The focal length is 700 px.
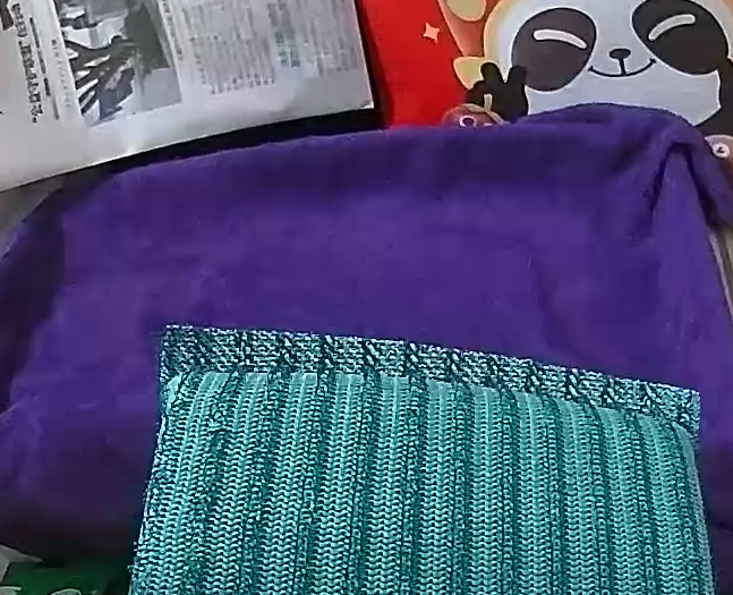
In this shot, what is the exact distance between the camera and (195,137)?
13.90 inches

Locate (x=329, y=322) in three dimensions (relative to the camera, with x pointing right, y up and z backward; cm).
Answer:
(-1.5, -1.0, -28.1)

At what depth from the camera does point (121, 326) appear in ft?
1.037

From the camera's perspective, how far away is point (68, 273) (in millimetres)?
361

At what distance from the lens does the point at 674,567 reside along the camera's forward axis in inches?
3.49

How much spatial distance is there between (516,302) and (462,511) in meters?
0.182

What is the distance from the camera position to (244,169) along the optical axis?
348 mm

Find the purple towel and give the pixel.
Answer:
[366, 255]

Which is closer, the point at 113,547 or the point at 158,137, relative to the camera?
the point at 113,547

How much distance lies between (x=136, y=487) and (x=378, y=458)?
172 mm

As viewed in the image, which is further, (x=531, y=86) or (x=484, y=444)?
(x=531, y=86)

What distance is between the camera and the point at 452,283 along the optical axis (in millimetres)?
283

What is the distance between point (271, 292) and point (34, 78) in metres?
0.193

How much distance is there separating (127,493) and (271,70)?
0.678ft

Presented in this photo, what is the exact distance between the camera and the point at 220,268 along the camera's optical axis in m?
0.329

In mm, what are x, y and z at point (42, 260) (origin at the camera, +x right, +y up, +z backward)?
(-176, 30, -356)

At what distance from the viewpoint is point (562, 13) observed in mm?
278

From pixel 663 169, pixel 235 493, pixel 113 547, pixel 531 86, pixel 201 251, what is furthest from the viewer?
pixel 201 251
